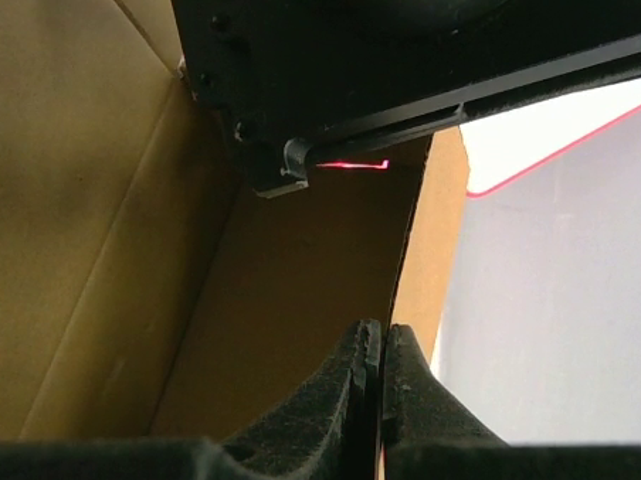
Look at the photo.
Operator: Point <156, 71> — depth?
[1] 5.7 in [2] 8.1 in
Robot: [2]
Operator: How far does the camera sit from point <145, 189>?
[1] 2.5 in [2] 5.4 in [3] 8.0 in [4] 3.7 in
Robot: [3]
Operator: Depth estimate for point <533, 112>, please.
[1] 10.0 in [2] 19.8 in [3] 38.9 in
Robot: [2]
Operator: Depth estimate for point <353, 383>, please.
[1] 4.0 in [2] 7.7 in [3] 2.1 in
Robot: [1]
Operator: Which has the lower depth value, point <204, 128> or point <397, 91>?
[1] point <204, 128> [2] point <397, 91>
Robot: [2]
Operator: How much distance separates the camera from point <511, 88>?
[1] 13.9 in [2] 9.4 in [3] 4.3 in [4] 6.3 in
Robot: [3]
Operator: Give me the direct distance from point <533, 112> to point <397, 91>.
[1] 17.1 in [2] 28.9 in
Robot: [1]
